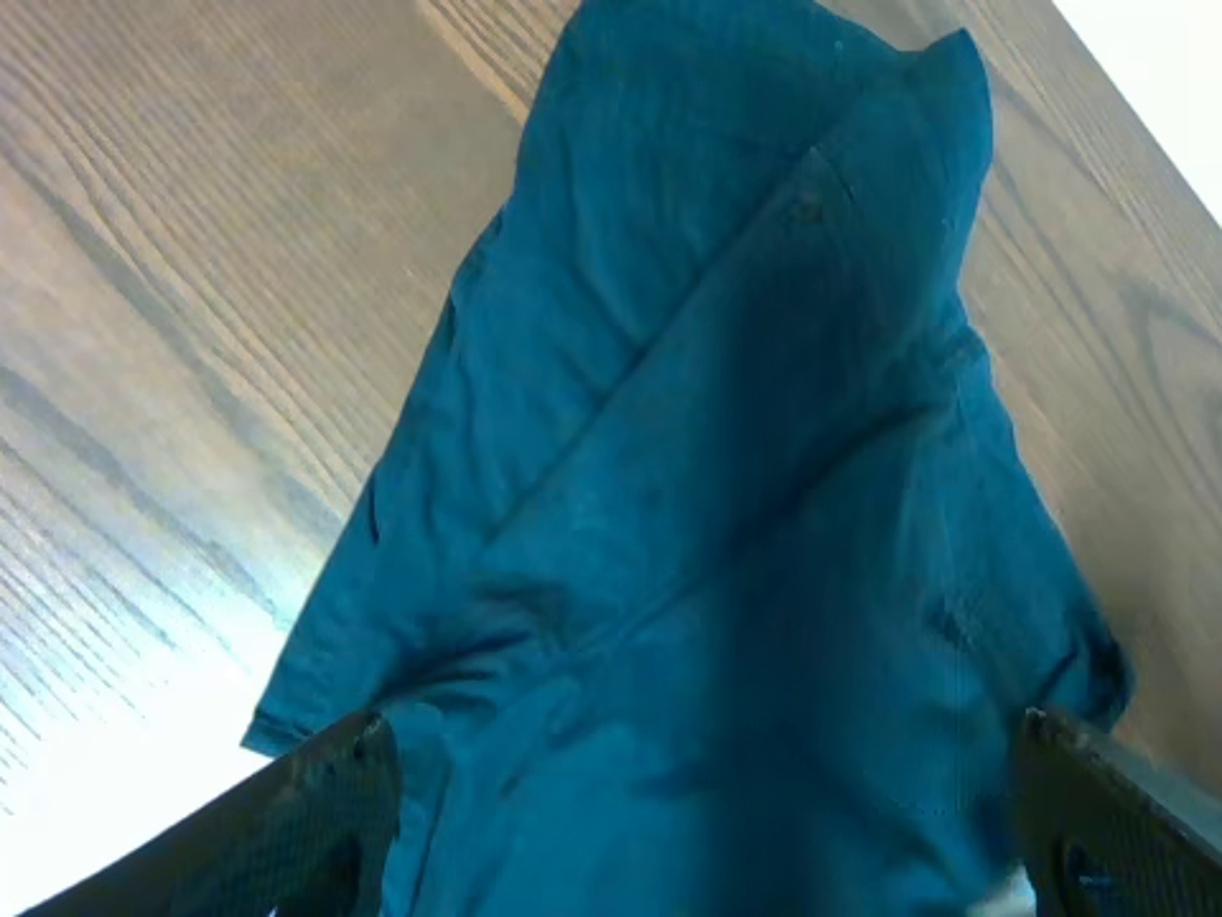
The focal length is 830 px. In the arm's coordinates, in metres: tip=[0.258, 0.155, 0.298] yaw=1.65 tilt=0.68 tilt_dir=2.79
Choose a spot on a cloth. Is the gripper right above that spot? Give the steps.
Cloth: at (703, 612)
Spot straight below the gripper: (491, 628)
Error right in the picture ≈ 0.104 m
Error up in the picture ≈ 0.007 m
Picture right, in the arm's axes = (cos(yaw), sin(yaw)) = (cos(1.65), sin(1.65)) = (-0.079, 0.997)
Picture up, in the arm's axes = (-sin(yaw), cos(yaw)) = (-0.997, -0.079)
Move = error right × picture right + error up × picture up = 0.104 × (-0.079, 0.997) + 0.007 × (-0.997, -0.079) = (-0.015, 0.103) m
Goal = tip + move = (0.258, 0.155) + (-0.015, 0.103) = (0.243, 0.258) m
Length of the move = √((-0.015)² + 0.103²) = 0.104 m
Lined up (within 0.02 m)? 0.104 ≥ 0.02, so no
